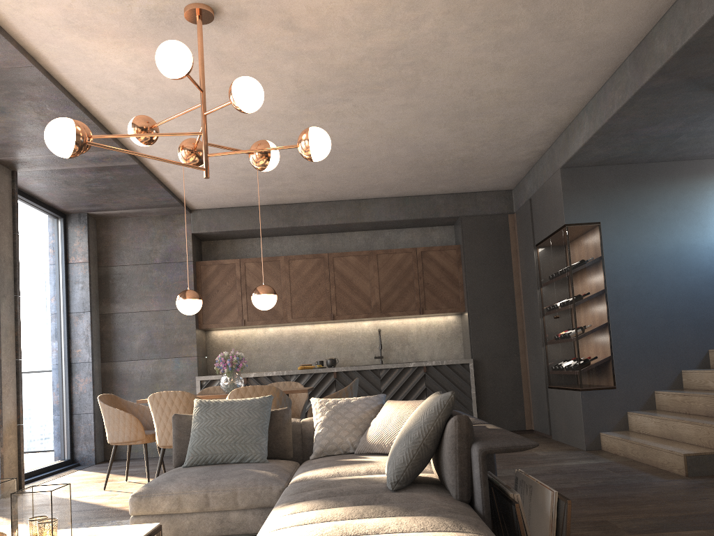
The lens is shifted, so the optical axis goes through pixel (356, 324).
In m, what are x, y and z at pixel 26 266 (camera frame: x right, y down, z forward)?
(-3.51, -0.61, 6.54)

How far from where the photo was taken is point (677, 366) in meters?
5.92

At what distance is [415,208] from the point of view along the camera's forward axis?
7781 millimetres

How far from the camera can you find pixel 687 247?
6009 mm

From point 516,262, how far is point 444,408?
17.8 feet

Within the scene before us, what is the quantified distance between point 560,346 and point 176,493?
4.47 metres

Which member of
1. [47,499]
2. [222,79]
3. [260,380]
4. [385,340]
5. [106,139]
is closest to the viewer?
[47,499]

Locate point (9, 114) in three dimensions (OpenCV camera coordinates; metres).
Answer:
(-2.65, -1.60, 4.69)

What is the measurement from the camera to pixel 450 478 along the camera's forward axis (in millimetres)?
2543

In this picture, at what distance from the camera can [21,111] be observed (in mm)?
4643

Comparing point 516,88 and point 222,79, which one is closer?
point 222,79

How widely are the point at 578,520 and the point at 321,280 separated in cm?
505

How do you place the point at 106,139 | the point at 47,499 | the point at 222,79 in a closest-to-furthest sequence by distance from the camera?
the point at 47,499, the point at 222,79, the point at 106,139

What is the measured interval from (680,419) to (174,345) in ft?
18.3

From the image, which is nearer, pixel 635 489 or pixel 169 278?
pixel 635 489

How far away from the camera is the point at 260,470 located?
350 cm

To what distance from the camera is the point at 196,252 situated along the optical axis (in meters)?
7.93

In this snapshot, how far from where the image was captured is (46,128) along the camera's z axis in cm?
292

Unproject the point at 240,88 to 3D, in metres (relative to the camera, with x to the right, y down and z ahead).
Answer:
(-0.61, -1.25, 3.26)

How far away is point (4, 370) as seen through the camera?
553cm

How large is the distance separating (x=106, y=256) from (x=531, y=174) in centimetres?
525

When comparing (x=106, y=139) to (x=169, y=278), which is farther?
(x=169, y=278)

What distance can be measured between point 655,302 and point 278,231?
4.49 meters
